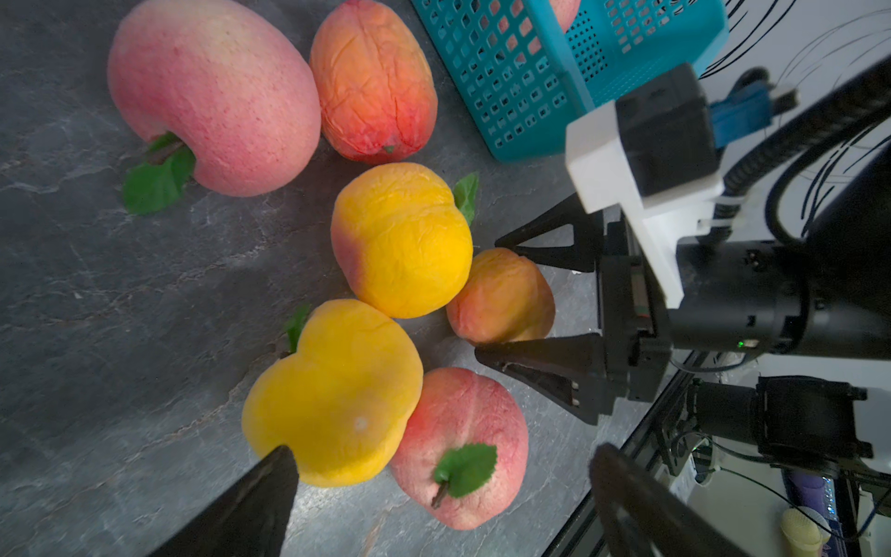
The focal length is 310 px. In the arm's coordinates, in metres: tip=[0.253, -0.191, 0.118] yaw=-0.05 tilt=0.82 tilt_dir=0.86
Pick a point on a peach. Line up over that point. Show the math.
Peach: at (209, 78)
Going straight down, the gripper lands at: (387, 424)
Offset right in the image ≈ -0.070 m
Offset up in the image ≈ 0.119 m
Image right, in the arm's axes = (cos(yaw), sin(yaw)) = (cos(-0.05), sin(-0.05)) = (0.999, -0.050)
Image up, in the arm's axes = (-sin(yaw), cos(yaw)) = (0.050, 0.999)
Move = offset right * image right + offset up * image up = -0.070 * (0.999, -0.050) + 0.119 * (0.050, 0.999) = (-0.064, 0.122) m
Target = tip + move = (0.253, -0.191) + (-0.064, 0.122) = (0.189, -0.069) m
Distance to move = sqrt((-0.064)^2 + 0.122^2) = 0.138 m
Already lined up (within 0.02 m)? 0.138 >= 0.02, so no
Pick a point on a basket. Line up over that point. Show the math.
Basket: at (533, 76)
Going straight down, the gripper lands at: (387, 424)
Offset right in the image ≈ 0.086 m
Offset up in the image ≈ 0.180 m
Image right, in the arm's axes = (cos(yaw), sin(yaw)) = (cos(-0.05), sin(-0.05)) = (0.999, -0.050)
Image up, in the arm's axes = (-sin(yaw), cos(yaw)) = (0.050, 0.999)
Move = offset right * image right + offset up * image up = 0.086 * (0.999, -0.050) + 0.180 * (0.050, 0.999) = (0.095, 0.176) m
Target = tip + move = (0.253, -0.191) + (0.095, 0.176) = (0.348, -0.015) m
Distance to move = sqrt(0.095^2 + 0.176^2) = 0.200 m
Already lined up (within 0.02 m)? 0.200 >= 0.02, so no
